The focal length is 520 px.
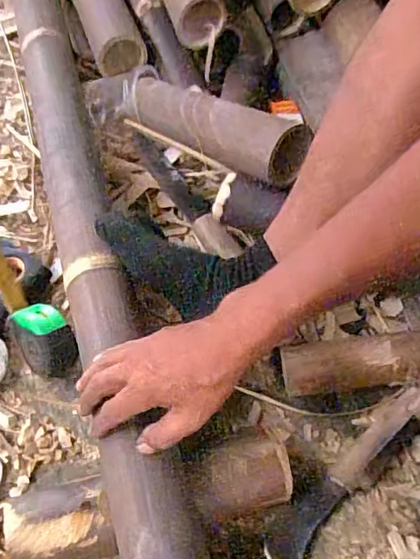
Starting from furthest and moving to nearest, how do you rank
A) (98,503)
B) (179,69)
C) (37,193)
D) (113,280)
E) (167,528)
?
(179,69)
(37,193)
(113,280)
(98,503)
(167,528)

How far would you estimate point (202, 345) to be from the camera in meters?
0.407

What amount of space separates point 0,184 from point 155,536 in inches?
21.06

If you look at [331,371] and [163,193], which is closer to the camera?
[331,371]

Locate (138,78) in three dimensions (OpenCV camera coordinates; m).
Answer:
(-0.101, -0.266, 0.762)

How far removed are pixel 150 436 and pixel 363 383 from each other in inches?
10.07

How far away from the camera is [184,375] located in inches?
15.74

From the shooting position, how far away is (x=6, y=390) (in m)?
0.566

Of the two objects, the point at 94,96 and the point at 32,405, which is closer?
the point at 32,405

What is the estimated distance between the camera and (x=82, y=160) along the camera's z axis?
2.106ft

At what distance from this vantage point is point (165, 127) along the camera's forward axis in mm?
664

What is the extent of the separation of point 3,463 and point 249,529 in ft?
0.876

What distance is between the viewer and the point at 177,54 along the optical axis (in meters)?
0.790

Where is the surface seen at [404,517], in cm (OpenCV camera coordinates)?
(19.8, 24.4, 52.4)

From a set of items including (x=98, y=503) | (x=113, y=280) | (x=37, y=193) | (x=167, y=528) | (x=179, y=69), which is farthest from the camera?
(x=179, y=69)

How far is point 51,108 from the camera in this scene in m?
0.680

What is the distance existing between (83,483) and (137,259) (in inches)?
9.40

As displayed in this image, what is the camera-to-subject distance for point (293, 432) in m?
0.566

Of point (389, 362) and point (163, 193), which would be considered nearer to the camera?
point (389, 362)

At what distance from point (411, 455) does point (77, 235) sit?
17.21 inches

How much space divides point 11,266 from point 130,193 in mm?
184

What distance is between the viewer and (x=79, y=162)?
63.7 centimetres

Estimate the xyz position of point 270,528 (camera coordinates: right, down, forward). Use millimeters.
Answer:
(62, 250, 499)
